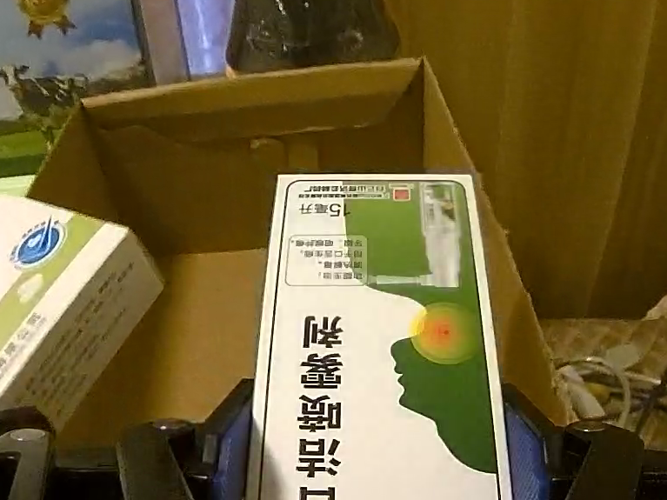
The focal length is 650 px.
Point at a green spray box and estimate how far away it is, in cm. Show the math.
Position in the image: (384, 370)
Edge pixels: (255, 380), (499, 379)
Size in the image = sqrt((499 - 255)^2 + (380 - 379)^2) = 244 px
Physical size ≈ 4.9 cm
Distance = focal length * physical size / size in the image = 650 * 4.9 / 244 = 13.1 cm
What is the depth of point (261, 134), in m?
0.383
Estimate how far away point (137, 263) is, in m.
0.169
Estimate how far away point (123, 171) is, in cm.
39.1
